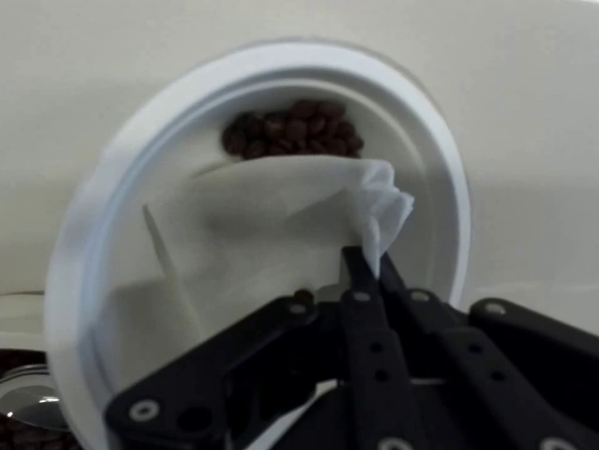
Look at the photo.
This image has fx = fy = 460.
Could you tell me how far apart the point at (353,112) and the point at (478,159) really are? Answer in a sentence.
The vector from the point at (353,112) to the point at (478,159) has a length of 7.9 cm.

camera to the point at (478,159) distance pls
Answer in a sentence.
The distance from the camera to the point at (478,159) is 22.2 cm.

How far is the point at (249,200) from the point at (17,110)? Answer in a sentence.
The direct distance between the point at (249,200) and the point at (17,110) works out to 8.7 cm.

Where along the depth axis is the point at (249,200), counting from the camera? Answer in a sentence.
From the viewpoint of this photo, the point at (249,200) is 17.4 cm away.

